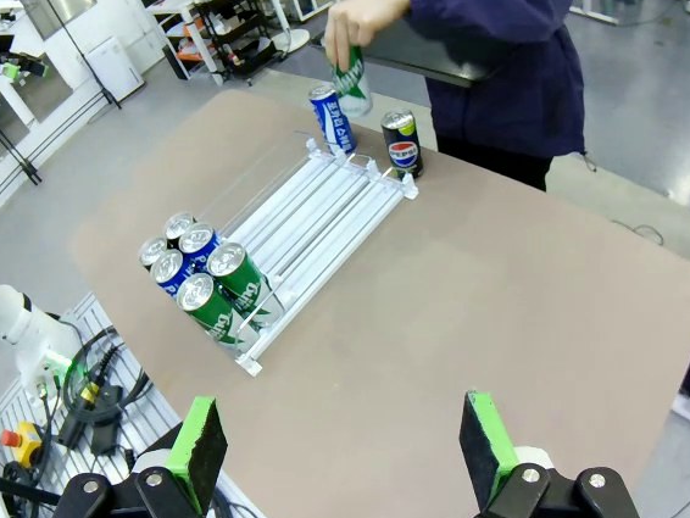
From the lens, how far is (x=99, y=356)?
0.880 meters

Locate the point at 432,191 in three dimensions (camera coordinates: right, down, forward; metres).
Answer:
(0.138, -0.107, 0.691)

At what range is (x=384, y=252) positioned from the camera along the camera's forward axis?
0.647 m

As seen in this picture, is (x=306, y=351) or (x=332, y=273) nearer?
(x=306, y=351)

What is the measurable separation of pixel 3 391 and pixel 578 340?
2880mm

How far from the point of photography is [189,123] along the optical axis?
1.073 meters

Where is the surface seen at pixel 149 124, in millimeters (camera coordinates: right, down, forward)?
(-1567, -1074, 3200)

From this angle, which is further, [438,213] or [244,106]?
[244,106]

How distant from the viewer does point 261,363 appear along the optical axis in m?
0.593

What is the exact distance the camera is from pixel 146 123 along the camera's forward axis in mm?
3233

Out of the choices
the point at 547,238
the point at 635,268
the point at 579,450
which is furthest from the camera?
the point at 547,238

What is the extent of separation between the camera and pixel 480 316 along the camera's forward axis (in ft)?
1.787

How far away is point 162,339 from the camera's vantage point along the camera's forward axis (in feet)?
2.201

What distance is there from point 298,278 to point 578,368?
0.409m

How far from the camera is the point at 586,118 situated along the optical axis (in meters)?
1.946

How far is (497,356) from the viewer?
19.97 inches

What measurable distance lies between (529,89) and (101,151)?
350.6 cm

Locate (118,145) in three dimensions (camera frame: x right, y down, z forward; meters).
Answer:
(-1.830, -0.919, 3.184)

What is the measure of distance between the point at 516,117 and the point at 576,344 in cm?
45.2

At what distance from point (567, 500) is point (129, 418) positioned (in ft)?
2.879

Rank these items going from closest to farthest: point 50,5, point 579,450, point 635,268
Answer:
point 579,450 → point 635,268 → point 50,5

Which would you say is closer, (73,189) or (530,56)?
(530,56)

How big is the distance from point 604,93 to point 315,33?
89.55 inches
